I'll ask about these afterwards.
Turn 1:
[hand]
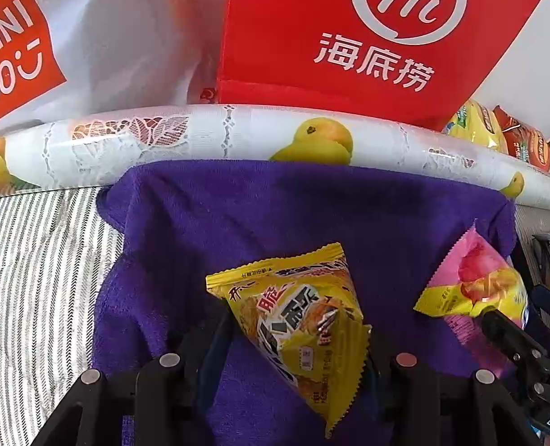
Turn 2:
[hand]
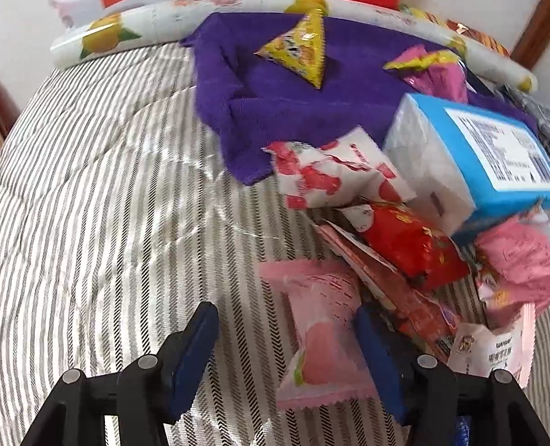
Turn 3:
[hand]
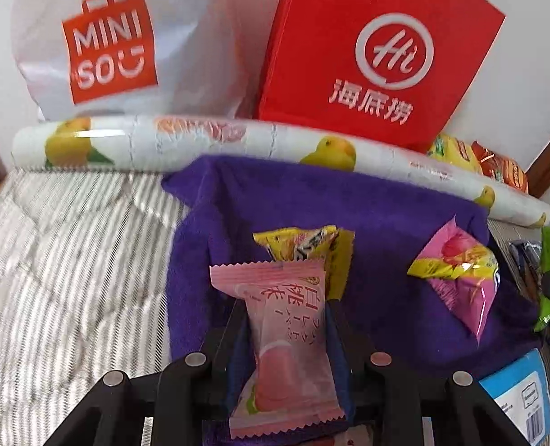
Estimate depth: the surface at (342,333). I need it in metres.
0.085 m

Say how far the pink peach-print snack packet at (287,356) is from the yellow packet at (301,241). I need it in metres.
0.094 m

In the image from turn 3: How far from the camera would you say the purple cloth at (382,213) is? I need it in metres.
0.269 m

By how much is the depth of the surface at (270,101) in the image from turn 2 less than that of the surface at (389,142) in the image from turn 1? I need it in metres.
0.024 m

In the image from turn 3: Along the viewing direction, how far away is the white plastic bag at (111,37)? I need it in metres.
0.161 m

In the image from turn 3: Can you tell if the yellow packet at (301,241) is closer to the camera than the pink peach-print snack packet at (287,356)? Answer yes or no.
No

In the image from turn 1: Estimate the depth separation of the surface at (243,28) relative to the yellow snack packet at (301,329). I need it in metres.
0.066 m

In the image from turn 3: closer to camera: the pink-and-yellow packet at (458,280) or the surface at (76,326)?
The surface at (76,326)

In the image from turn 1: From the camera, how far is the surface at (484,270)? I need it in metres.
0.159 m

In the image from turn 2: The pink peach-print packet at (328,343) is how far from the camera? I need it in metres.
0.100 m

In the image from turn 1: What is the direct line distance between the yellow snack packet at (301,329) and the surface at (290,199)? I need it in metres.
0.110 m

